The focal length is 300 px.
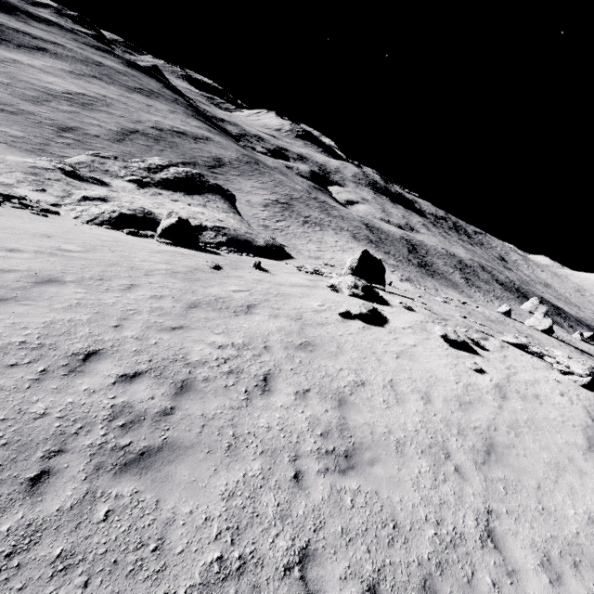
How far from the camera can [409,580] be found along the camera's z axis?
16.0 feet

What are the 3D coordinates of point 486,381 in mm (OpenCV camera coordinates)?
(6900, 3087, 10797)

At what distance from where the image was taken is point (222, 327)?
9.67 metres

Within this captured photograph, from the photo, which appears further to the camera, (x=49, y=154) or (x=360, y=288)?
(x=49, y=154)

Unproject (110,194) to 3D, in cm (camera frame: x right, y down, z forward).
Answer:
(-1735, -956, 2769)

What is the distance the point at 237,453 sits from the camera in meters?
5.80

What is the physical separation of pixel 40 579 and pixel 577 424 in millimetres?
14046

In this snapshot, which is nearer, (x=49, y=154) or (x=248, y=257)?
(x=248, y=257)

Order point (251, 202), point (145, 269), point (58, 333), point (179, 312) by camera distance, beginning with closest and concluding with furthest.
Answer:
point (58, 333) → point (179, 312) → point (145, 269) → point (251, 202)

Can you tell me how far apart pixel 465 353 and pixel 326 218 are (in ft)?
204

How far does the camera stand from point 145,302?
9469 mm

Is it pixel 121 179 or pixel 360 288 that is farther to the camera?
pixel 121 179

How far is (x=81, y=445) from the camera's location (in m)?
4.89

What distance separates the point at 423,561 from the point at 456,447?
3.27m

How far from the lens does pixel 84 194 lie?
23.6 metres

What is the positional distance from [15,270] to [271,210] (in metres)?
53.3

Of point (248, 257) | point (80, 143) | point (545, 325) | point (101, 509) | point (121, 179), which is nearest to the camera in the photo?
point (101, 509)

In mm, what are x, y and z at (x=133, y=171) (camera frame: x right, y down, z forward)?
(-19994, -15350, 36250)

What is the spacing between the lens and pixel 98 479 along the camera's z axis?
4566 mm

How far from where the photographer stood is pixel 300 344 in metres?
10.1

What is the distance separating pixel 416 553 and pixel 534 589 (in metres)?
2.28

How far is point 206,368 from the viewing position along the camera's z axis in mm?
7535

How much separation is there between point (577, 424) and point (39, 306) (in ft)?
54.6
